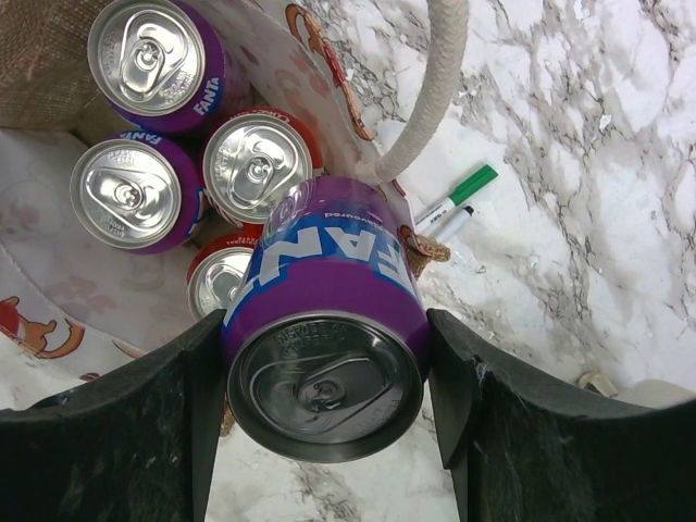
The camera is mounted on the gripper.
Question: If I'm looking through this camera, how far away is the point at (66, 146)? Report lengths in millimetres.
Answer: 275 millimetres

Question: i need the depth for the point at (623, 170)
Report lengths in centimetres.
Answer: 34.5 centimetres

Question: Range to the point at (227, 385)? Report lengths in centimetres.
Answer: 11.3 centimetres

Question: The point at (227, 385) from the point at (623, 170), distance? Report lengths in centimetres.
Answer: 36.1 centimetres

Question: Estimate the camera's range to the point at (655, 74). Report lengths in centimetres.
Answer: 33.2 centimetres

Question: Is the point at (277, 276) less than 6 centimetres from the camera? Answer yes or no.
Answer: No

